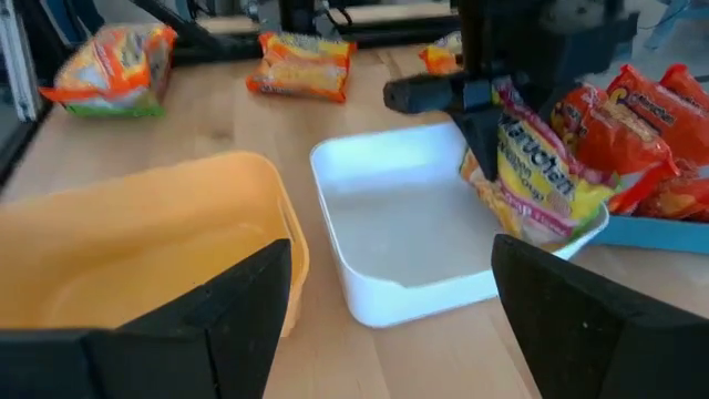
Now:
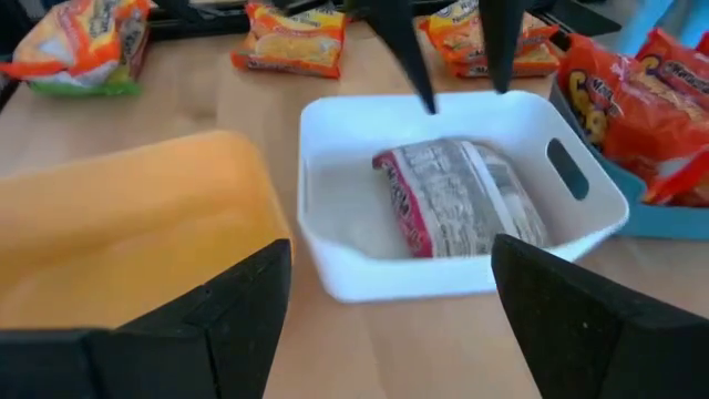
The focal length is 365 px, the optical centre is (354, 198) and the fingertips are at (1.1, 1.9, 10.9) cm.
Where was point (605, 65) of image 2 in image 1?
[577, 95]
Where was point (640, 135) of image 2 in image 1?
[603, 153]
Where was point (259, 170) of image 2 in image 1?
[276, 186]
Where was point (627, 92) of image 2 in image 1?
[594, 117]
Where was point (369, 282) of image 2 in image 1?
[392, 304]
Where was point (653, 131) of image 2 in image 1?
[612, 150]
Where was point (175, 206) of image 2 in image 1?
[200, 219]
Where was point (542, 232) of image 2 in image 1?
[534, 242]
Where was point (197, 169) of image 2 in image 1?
[222, 185]
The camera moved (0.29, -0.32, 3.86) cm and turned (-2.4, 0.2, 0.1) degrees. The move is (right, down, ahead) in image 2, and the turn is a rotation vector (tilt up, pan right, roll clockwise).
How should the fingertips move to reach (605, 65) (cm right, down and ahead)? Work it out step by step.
In image 1: (577, 95)
Lens distortion: small
Corrected for the turn = (577, 95) rotated by (2.4, -0.2, -0.1) degrees = (578, 78)
Shift in x = 578 - 605 = -27 px
Pixels from centre = 578 - 354 = 224 px
Depth = (focal length * move right - pixels from centre * move ahead) / shift = (365 * 0.29 - 224 * 3.86) / (-27) = (105.85 - 864.64) / (-27) = -758.79 / (-27) = 28.1 cm
Right of the camera: about 19.6 cm
Down from the camera: about -10.4 cm
Offset = (right, down, depth) - fingertips = (19.6, -10.4, 28.1) - (1.1, 1.9, 10.9) = (18.5, -12.3, 17.2) cm
Would the fingertips close on that exact spot? no
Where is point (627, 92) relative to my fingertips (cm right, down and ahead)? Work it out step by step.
In image 1: (594, 117)
Lens distortion: small
Corrected for the turn = (594, 117) rotated by (2.4, -0.2, -0.1) degrees = (594, 101)
Shift in x = 594 - 627 = -33 px
Pixels from centre = 594 - 354 = 240 px
Depth = (focal length * move right - pixels from centre * move ahead) / shift = (365 * 0.29 - 240 * 3.86) / (-33) = (105.85 - 926.4) / (-33) = -820.55 / (-33) = 24.9 cm
Right of the camera: about 18.9 cm
Down from the camera: about -7.3 cm
Offset = (right, down, depth) - fingertips = (18.9, -7.3, 24.9) - (1.1, 1.9, 10.9) = (17.8, -9.2, 14.0) cm
Would the fingertips close on that exact spot? no
